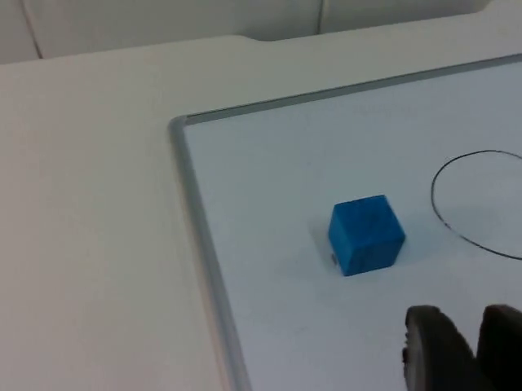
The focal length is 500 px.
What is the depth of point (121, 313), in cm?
43.4
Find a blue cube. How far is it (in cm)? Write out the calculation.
Pixel: (367, 235)
Edges: (358, 199), (374, 270)
Size in pixels = √((374 − 358)² + (270 − 199)²) = 73 px
Real size ≈ 6.8 cm
Distance = focal length × real size ÷ size in pixels = 500 × 6.8 ÷ 73 = 46.6 cm
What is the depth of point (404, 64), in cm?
67.9
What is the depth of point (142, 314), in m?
0.434
